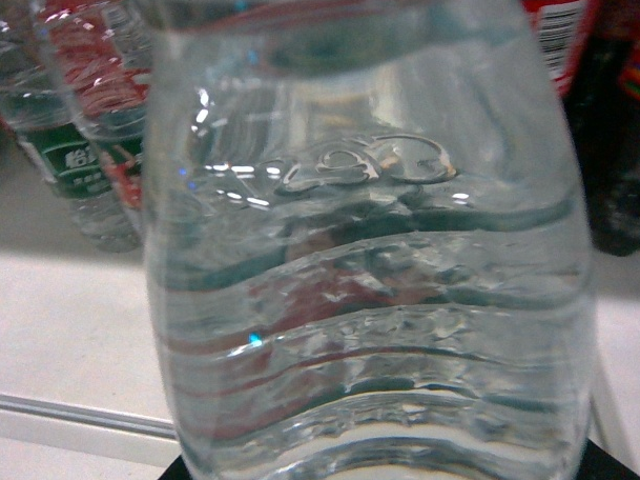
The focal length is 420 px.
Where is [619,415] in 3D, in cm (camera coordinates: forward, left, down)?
(21.7, -15.9, 9.3)

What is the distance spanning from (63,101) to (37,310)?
0.169m

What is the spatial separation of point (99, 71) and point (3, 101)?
82 millimetres

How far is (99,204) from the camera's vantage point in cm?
30.9

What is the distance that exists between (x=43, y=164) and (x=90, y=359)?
0.135 m

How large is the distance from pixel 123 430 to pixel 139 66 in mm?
210

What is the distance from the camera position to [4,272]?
36.3cm

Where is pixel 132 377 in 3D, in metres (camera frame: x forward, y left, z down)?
(0.275, 0.123, 0.091)

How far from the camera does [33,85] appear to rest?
254 millimetres

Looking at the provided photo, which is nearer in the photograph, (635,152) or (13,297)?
(635,152)

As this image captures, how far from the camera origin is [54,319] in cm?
31.8

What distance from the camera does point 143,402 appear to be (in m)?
0.261

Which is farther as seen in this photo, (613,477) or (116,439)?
(116,439)

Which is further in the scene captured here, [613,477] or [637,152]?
[637,152]

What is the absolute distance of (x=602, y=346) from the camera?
0.802 feet

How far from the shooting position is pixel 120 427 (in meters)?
0.254

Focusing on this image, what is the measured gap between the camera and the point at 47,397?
10.69 inches
